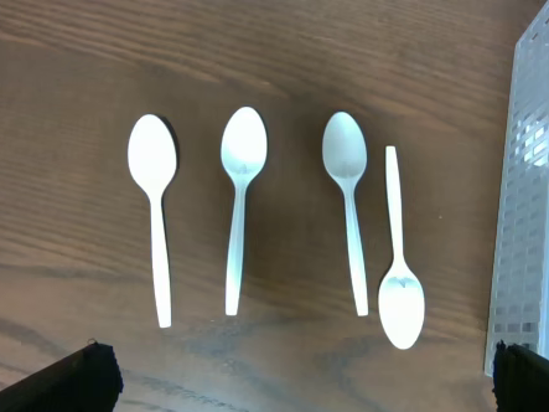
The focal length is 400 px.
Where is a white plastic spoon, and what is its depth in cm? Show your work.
Location: (151, 143)
Opposite edges: (148, 114), (167, 327)
Apparent size = sqrt((167 - 148)^2 + (327 - 114)^2) = 214 px
Actual size ≈ 17.2 cm
Depth = focal length * actual size / apparent size = 400 * 17.2 / 214 = 32.1 cm
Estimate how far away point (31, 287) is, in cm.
29.9
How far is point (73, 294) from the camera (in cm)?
30.0
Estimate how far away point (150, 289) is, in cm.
30.6
